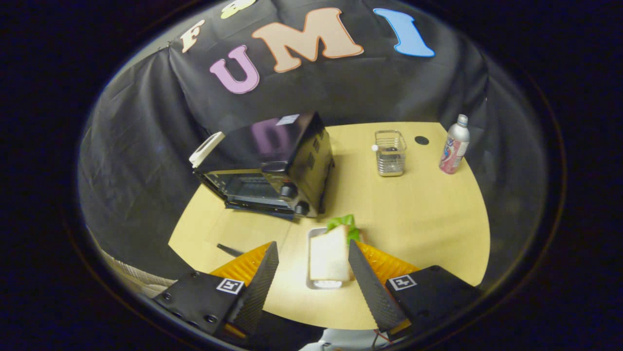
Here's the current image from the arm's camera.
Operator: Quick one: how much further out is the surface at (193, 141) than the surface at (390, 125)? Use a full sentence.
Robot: Along the optical axis, the surface at (193, 141) is offset behind the surface at (390, 125) by 0.265 m.
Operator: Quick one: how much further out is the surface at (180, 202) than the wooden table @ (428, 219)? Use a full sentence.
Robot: Along the optical axis, the surface at (180, 202) is offset behind the wooden table @ (428, 219) by 0.494 m.
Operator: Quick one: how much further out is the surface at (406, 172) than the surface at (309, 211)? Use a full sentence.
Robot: Along the optical axis, the surface at (406, 172) is offset behind the surface at (309, 211) by 0.055 m.
